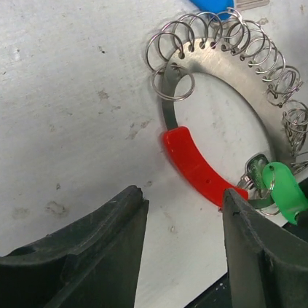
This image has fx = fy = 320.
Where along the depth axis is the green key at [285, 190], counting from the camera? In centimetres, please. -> 20.8
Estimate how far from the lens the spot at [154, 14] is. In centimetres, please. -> 17.3
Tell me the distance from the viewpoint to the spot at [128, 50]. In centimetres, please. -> 17.0
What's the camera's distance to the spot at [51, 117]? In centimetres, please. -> 15.9
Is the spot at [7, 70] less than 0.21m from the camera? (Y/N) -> Y.
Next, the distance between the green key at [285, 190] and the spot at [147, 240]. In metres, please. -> 0.100
